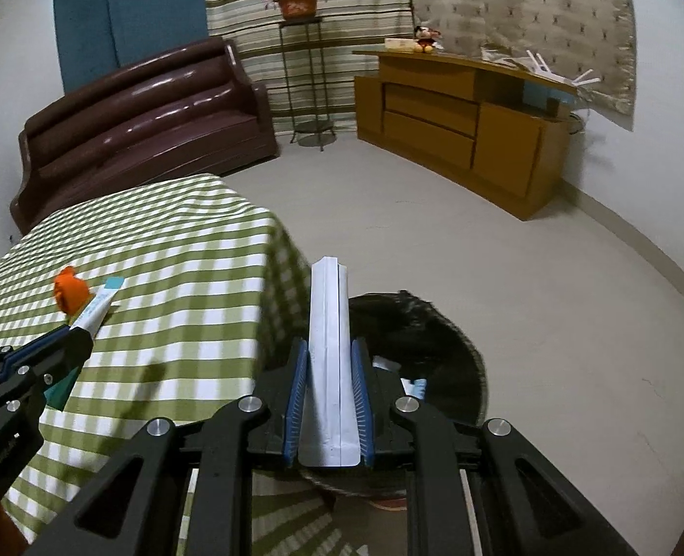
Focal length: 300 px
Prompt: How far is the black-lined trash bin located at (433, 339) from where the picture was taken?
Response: About 31.9 centimetres.

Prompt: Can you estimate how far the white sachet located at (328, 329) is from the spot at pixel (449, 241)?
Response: About 110.4 centimetres.

